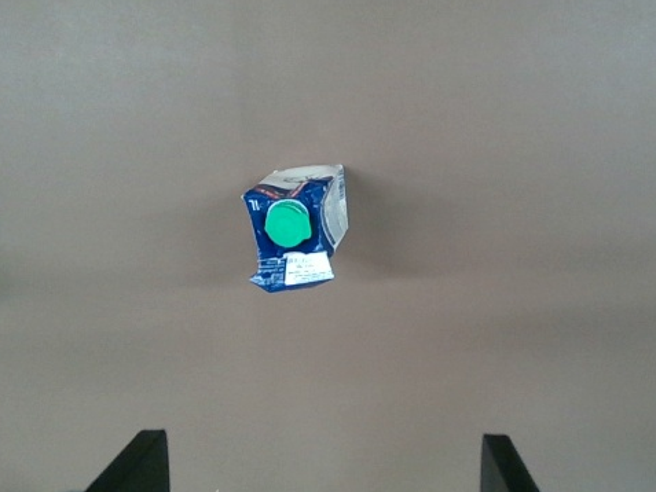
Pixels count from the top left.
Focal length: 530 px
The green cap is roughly 34 millimetres across.
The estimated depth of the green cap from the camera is 379 millimetres.
